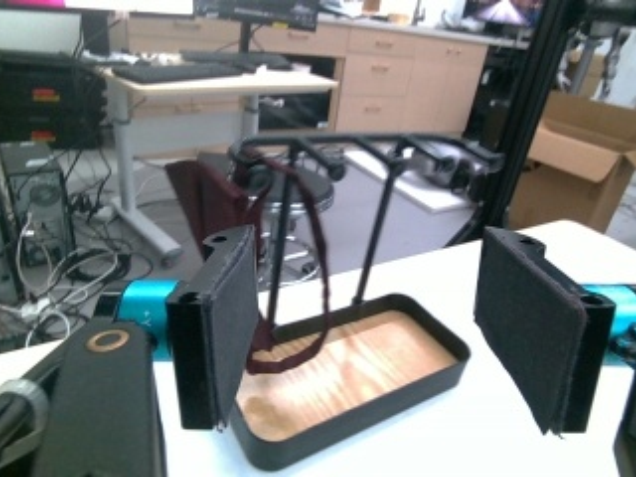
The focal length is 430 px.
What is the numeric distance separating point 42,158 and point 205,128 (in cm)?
67.4

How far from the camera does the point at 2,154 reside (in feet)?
4.739

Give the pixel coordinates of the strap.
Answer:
[320,255]

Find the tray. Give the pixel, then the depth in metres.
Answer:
(422,382), 0.326 metres

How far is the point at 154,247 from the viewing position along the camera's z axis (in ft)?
5.443

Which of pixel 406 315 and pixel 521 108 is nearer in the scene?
pixel 406 315

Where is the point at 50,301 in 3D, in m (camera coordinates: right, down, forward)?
(-0.823, 0.193, 1.336)

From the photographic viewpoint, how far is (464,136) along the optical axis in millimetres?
3694

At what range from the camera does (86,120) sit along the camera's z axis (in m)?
2.444

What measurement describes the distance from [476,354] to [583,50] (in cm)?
374.8

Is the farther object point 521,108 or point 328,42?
point 328,42

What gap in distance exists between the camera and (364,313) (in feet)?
1.333

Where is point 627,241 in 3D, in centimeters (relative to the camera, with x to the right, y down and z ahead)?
(175.3, 1.7, 239.4)

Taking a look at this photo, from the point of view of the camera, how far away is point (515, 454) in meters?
0.311

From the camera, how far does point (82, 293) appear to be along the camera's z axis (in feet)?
4.601

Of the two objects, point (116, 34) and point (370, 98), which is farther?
point (370, 98)

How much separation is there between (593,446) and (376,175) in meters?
2.502

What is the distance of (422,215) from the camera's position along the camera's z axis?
93.70 inches

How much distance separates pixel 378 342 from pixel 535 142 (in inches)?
77.75
